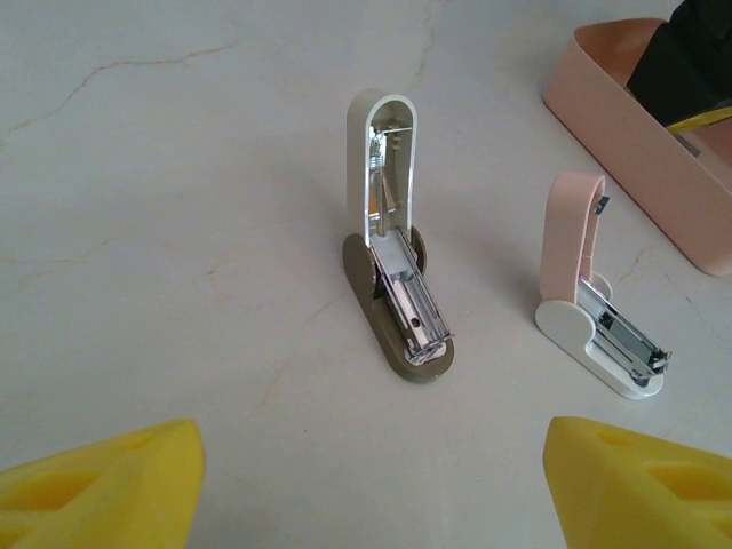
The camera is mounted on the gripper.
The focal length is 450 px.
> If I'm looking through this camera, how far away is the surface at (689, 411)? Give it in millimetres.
~208 mm
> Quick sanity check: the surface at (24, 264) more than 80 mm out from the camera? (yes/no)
yes
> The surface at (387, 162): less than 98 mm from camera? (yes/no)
no
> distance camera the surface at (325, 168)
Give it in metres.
~0.226 m
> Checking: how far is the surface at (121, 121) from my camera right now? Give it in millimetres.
~209 mm
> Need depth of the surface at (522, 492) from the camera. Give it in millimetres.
~169 mm
